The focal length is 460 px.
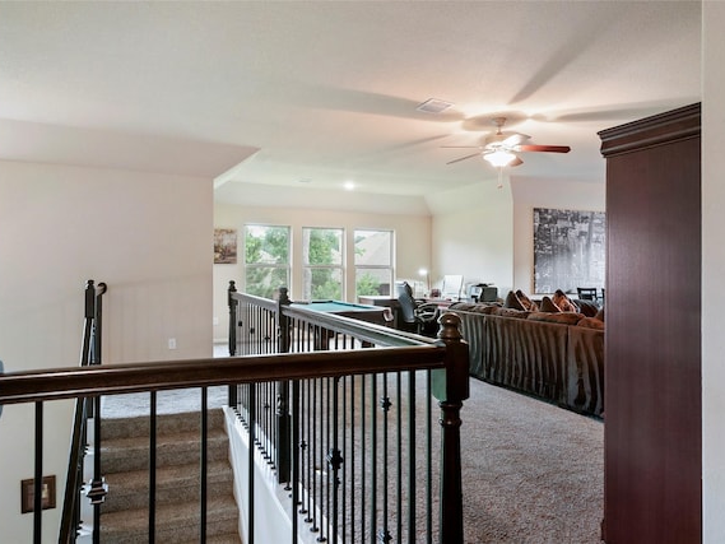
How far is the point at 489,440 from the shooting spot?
3.19m

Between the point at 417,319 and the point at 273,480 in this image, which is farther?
the point at 417,319

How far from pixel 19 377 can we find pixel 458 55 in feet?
9.50

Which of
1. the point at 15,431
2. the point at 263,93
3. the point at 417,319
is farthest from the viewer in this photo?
the point at 417,319

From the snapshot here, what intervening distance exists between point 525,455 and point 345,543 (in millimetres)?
1461

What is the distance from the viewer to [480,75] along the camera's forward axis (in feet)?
10.6

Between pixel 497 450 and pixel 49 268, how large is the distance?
15.0ft

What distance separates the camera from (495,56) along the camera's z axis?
2.95 meters

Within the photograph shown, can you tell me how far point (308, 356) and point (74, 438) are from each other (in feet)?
7.44

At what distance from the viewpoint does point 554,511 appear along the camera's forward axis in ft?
7.34

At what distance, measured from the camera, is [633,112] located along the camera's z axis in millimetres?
4075

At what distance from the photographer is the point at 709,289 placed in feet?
3.88

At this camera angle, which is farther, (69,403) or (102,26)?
(69,403)

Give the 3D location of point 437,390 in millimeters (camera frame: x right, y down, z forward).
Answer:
(205, 322, 1245)

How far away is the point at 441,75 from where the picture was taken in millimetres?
3253

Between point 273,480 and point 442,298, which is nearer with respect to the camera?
point 273,480

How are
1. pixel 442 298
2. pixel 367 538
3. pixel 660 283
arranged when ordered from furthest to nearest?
pixel 442 298, pixel 367 538, pixel 660 283

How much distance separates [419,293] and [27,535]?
672 centimetres

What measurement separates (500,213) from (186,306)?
522 centimetres

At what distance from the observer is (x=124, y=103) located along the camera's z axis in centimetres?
387

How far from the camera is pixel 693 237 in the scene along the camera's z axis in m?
1.56

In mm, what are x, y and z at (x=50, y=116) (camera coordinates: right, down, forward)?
(-2784, -1388, 4174)

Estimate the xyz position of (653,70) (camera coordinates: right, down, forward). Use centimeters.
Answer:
(203, -141, 316)
